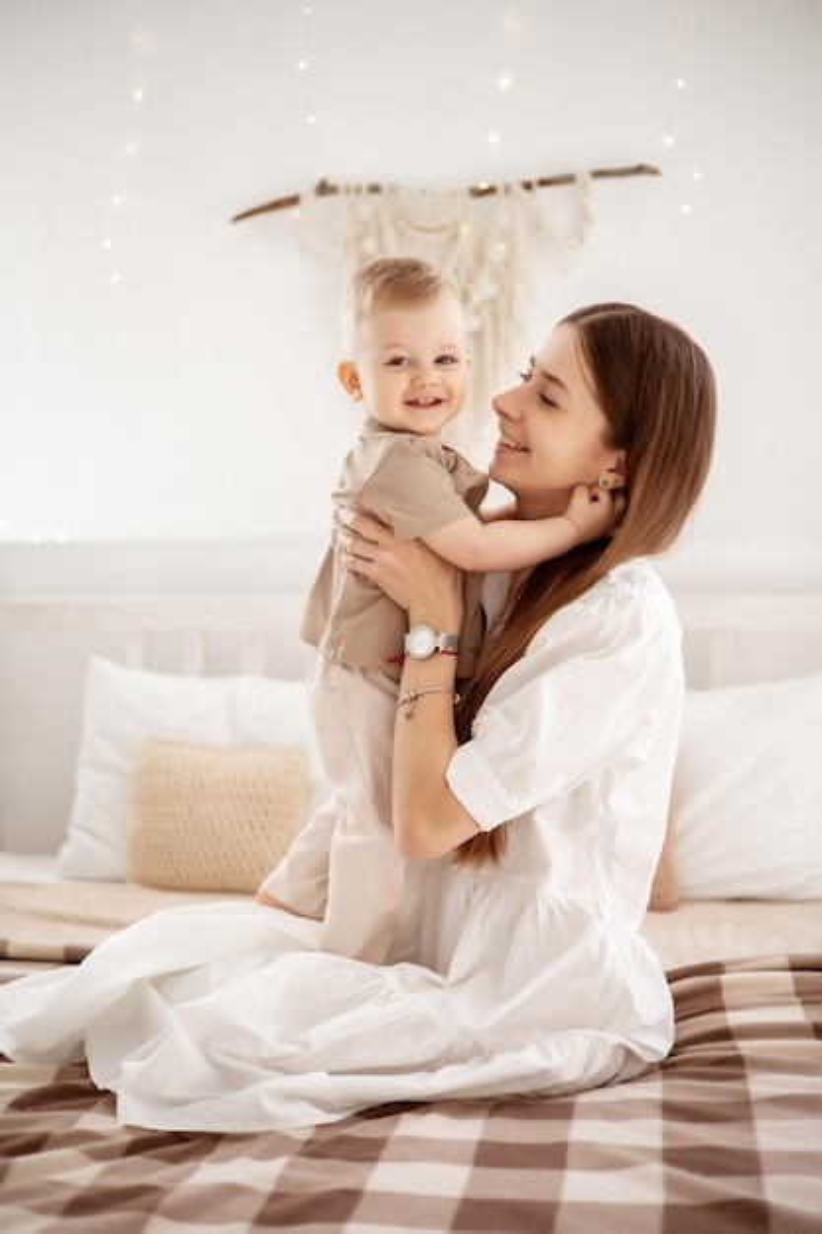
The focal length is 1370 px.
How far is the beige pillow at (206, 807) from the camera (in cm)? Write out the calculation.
Edge pixels: (129, 816), (306, 816)
Physical size ≈ 33.3 cm
Size in pixels = 306 − 129 = 177 px
Depth = focal length × physical size ÷ size in pixels = 1370 × 33.3 ÷ 177 = 257.7 cm
